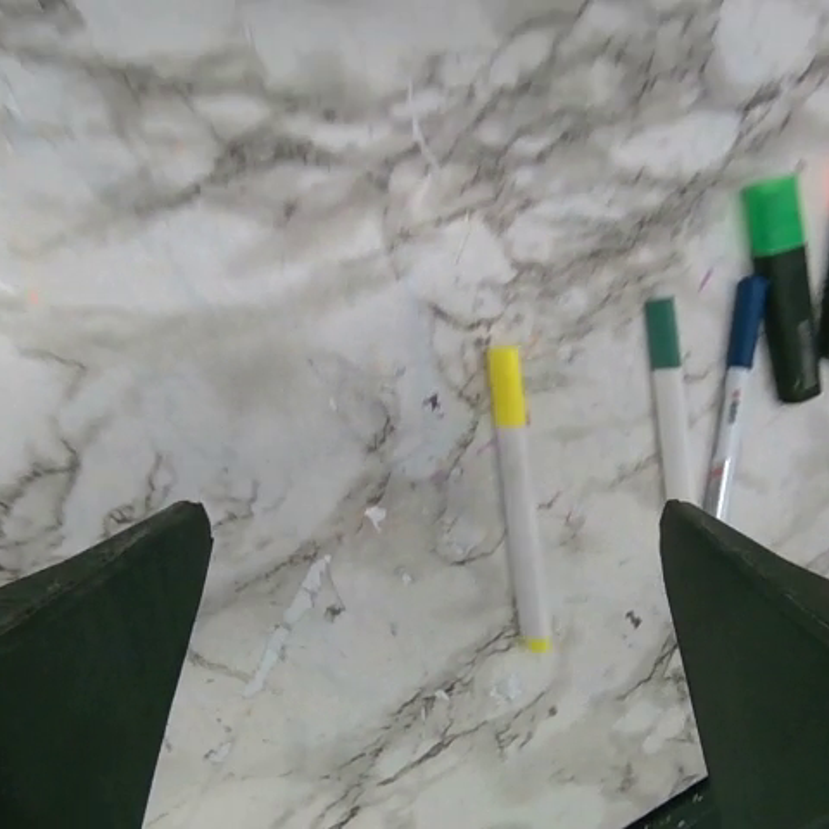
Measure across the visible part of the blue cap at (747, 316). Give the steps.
Physical span ≈ 4.2 cm
Edge pixels: (740, 366), (754, 276)
Span in pixels = √((754 - 740)² + (366 - 276)²) = 91 px
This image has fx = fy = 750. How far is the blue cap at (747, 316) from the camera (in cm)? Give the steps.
Distance = focal length · physical span / span in pixels = 750 · 4.2 / 91 = 34.6 cm
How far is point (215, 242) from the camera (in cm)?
24.2
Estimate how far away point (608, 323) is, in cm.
31.4
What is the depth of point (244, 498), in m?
0.251
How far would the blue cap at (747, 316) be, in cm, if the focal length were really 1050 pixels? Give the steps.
Distance = focal length · physical span / span in pixels = 1050 · 4.2 / 91 = 48.5 cm
